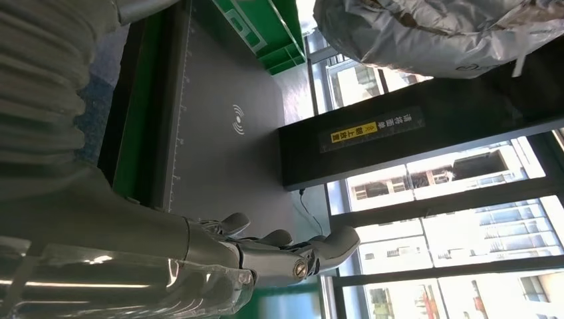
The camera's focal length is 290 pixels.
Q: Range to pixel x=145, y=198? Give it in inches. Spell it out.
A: Twelve inches
